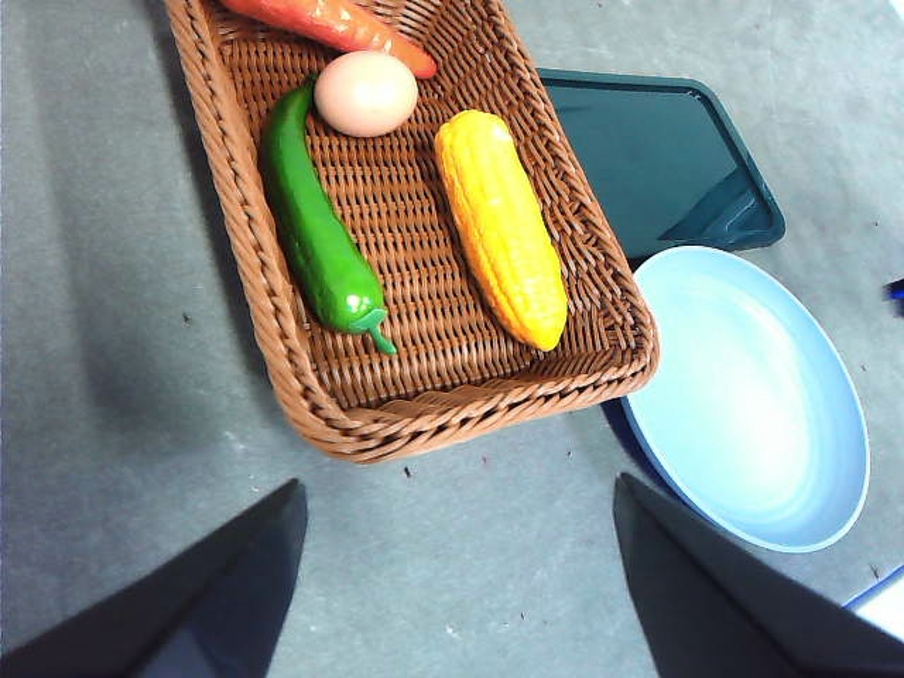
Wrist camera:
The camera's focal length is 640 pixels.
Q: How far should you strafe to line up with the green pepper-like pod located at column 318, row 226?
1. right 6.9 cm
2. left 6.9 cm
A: 2.
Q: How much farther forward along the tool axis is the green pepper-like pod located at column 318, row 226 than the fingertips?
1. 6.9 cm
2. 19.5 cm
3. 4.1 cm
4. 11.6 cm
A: 2.
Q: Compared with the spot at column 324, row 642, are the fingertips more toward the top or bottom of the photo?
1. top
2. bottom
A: 1.
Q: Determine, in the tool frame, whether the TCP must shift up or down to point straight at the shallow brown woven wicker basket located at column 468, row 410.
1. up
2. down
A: 2.
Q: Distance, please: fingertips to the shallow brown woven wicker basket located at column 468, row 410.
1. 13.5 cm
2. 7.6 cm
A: 1.
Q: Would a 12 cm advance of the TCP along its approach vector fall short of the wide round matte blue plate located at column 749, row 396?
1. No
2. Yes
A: 2.
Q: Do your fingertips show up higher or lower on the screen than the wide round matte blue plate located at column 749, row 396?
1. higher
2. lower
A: 2.
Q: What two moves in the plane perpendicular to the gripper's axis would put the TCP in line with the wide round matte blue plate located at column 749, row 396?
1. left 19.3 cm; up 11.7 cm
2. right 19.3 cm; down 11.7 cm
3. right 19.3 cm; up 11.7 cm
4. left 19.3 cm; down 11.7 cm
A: 2.
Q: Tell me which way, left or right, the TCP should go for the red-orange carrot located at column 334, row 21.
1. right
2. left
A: 2.
